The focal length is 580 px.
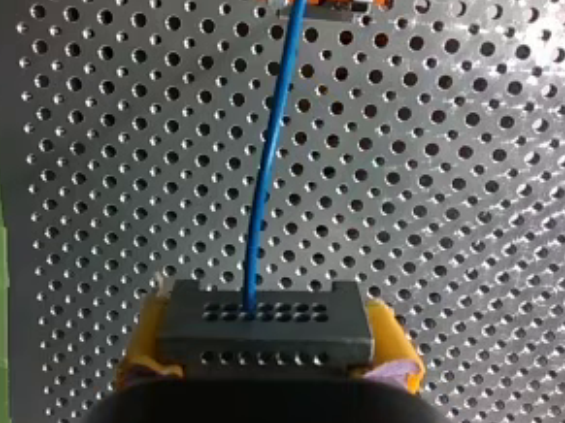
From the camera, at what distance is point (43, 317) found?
16.24 inches

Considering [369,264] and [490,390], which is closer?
[369,264]

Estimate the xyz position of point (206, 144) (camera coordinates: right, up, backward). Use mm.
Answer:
(-47, 42, -366)

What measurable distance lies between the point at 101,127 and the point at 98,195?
4.7 centimetres

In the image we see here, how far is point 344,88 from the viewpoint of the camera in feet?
1.153

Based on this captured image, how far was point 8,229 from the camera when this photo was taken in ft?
1.280

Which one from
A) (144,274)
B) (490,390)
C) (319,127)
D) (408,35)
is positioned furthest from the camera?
(490,390)

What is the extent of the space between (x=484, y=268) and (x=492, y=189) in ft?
0.174

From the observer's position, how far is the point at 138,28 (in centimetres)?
34.3

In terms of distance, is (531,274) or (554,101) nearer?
(554,101)

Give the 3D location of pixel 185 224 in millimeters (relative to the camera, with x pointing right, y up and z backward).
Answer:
(-64, -8, -384)

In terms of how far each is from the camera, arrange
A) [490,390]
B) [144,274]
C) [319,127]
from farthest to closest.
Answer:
1. [490,390]
2. [144,274]
3. [319,127]

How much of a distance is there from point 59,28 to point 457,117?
0.242 m

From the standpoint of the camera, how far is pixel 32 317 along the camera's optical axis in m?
0.413

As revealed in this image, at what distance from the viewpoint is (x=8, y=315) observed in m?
0.413

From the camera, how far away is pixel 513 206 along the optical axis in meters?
0.373

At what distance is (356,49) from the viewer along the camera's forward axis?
13.53 inches

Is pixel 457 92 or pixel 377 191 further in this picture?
pixel 377 191

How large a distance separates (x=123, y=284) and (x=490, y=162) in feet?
0.830

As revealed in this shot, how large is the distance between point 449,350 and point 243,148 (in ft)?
0.670

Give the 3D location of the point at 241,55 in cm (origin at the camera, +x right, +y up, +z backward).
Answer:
(-2.4, 9.2, -34.7)

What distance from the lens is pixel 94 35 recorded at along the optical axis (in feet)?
1.146

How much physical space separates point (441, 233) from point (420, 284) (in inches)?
1.59
